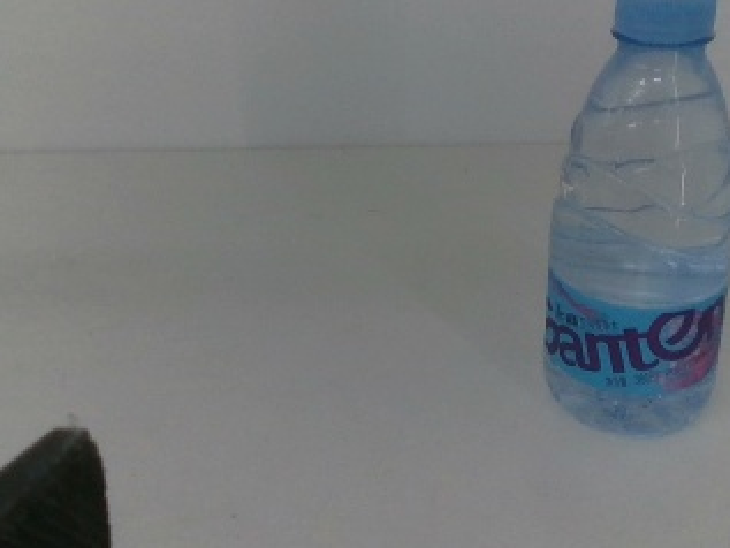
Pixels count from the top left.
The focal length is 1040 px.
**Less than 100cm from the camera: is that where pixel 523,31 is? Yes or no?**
yes

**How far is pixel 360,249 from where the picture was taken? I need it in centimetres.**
Approximately 53.3cm.

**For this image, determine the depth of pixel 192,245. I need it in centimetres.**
Estimated at 53.9cm.

